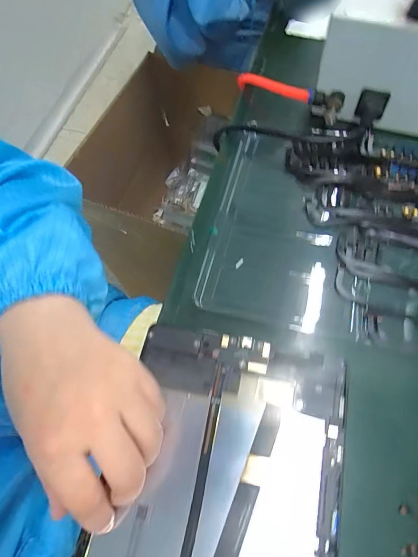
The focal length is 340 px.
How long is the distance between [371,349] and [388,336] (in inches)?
0.75

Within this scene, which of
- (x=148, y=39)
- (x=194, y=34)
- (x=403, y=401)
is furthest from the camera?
(x=148, y=39)

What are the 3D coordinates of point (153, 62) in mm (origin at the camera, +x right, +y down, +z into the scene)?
(-117, -471, 734)

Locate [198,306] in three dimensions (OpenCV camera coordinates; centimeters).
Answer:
(-0.8, 2.3, 28.5)

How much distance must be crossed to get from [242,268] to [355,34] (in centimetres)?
23.1

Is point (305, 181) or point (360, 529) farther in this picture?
point (305, 181)

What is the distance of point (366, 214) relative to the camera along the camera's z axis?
1.012 feet

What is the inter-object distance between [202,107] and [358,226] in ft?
2.053

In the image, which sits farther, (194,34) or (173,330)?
(194,34)

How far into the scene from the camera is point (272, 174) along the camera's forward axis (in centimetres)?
34.6

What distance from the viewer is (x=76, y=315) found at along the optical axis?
0.741 ft

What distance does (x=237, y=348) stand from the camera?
0.249 metres

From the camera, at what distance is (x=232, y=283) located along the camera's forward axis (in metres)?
0.296

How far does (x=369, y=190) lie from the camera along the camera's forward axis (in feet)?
1.052

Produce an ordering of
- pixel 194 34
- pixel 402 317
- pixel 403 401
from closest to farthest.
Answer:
pixel 403 401
pixel 402 317
pixel 194 34

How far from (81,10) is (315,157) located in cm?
84.3

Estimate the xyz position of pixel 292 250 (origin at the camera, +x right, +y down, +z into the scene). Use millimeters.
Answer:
(78, -26, 304)

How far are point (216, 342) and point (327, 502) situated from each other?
123 millimetres

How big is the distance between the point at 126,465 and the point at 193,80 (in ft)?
2.518

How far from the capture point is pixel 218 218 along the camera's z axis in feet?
1.045

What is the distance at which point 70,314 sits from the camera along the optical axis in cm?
22.5

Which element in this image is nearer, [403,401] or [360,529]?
[360,529]

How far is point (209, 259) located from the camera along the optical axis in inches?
12.12
